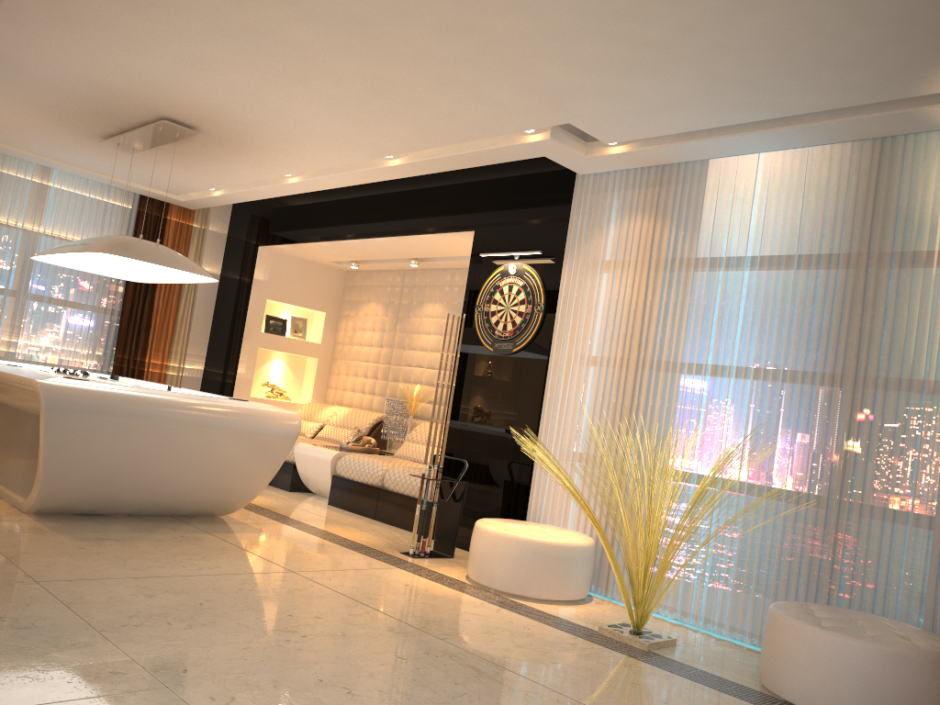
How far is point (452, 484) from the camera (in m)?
5.390
